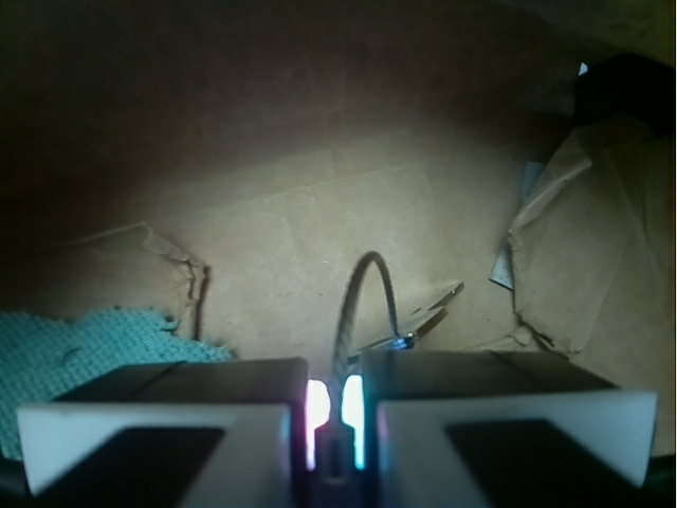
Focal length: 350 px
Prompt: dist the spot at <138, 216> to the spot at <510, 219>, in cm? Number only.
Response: 12.1

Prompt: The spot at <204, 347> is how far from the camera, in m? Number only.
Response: 0.098

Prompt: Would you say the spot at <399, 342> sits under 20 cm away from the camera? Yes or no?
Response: Yes.

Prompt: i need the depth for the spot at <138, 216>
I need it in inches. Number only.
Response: 4.2

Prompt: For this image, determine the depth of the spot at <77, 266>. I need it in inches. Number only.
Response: 4.1

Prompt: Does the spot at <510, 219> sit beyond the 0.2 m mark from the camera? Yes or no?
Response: No.

